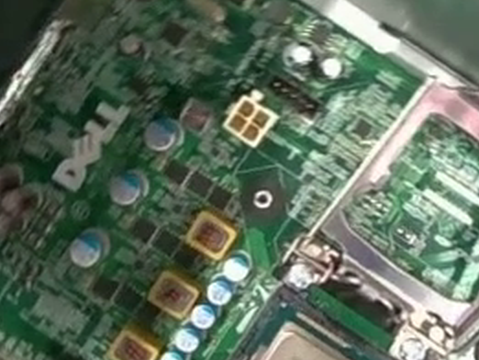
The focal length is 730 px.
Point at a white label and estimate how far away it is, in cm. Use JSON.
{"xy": [105, 123], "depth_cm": 19.5}
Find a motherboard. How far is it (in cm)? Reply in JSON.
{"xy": [219, 212], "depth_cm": 19.4}
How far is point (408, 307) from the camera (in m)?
0.19
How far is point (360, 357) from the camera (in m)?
0.19
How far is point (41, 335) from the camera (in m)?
0.20
